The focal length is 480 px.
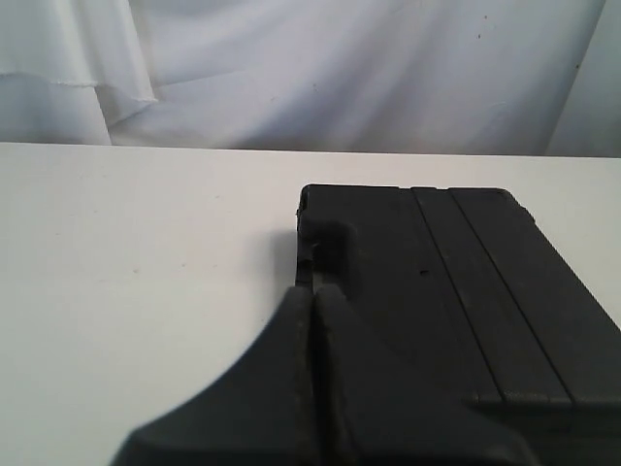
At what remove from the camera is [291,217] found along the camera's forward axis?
1.775 feet

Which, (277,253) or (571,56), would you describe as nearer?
(277,253)

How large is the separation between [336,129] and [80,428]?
0.670 m

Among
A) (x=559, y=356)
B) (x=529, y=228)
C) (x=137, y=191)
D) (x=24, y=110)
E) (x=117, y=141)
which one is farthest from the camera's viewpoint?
(x=117, y=141)

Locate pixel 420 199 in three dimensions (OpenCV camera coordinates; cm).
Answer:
(10.9, -1.2, 46.6)

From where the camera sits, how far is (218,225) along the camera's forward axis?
1.718 ft

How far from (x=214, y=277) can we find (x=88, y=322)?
0.109 m

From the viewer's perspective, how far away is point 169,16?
786 millimetres

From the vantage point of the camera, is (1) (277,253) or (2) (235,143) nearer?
(1) (277,253)

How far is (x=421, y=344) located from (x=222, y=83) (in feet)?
2.143

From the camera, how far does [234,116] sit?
2.810 feet

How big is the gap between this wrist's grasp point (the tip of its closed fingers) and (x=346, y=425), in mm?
61

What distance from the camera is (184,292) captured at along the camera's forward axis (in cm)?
42.4

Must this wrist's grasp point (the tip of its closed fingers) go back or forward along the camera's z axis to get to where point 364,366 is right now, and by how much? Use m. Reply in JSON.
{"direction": "back", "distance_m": 0.041}

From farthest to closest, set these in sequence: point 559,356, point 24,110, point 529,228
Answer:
1. point 24,110
2. point 529,228
3. point 559,356

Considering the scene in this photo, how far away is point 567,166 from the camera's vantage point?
682 millimetres

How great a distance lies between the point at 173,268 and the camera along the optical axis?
0.454 meters

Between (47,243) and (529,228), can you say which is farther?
(47,243)

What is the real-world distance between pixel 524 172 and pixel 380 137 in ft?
0.983

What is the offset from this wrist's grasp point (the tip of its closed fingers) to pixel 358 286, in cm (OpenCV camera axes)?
(3.4, 2.3, 22.7)

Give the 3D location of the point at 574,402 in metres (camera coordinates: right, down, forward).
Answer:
(0.145, 0.104, 0.264)

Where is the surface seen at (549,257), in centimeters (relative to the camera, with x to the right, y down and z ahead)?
(19.3, 3.7, 38.5)

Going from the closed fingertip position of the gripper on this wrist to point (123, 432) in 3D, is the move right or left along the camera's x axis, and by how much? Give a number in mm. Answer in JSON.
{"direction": "left", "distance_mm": 119}

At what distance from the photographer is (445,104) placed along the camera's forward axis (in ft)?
2.864

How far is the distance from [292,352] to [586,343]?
0.288 meters

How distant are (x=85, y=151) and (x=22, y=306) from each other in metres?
0.340

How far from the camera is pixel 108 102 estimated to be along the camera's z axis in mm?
845
